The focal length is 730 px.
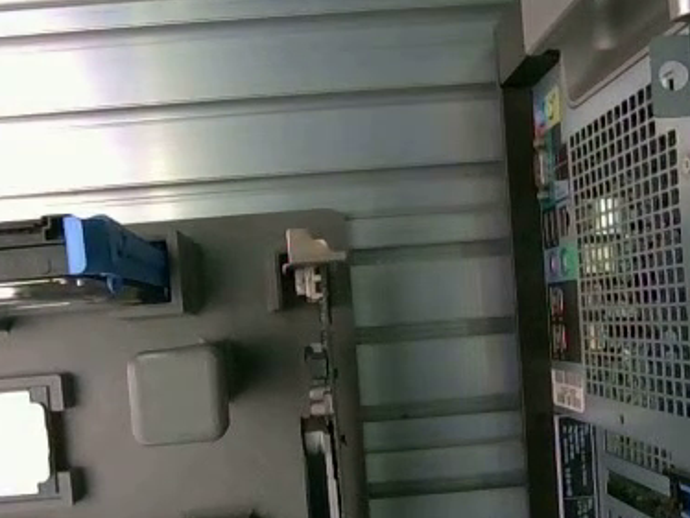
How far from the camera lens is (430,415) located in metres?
0.366

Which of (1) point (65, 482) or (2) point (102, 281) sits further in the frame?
(1) point (65, 482)

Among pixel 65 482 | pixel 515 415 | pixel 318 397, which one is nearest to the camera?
pixel 318 397

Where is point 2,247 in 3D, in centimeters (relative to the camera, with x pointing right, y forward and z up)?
(-10.0, 20.9, 0.3)

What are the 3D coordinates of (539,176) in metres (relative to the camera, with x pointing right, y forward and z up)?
(0.092, 0.355, 0.038)

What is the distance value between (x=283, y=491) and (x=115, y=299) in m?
0.139

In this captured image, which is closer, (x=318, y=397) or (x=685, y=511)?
(x=685, y=511)

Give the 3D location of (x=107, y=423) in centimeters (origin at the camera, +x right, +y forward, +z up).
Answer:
(-11.8, 35.0, -8.2)

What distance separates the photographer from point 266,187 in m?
0.371

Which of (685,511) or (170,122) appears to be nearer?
(685,511)

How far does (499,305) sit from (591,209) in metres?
0.083

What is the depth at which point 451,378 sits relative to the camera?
368 mm

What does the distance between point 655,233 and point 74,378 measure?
0.878 feet

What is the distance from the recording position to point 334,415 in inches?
11.12

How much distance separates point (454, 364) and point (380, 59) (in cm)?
15.8

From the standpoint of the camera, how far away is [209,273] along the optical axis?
0.361m

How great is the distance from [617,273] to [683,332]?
0.050 m

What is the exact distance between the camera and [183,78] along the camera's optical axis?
374 mm

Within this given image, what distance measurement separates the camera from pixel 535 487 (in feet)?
1.154

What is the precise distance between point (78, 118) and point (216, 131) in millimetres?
71

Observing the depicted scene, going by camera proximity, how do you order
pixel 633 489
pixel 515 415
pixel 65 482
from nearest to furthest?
pixel 633 489, pixel 65 482, pixel 515 415

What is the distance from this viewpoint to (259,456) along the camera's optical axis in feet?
1.163

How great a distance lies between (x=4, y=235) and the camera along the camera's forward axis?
209 mm
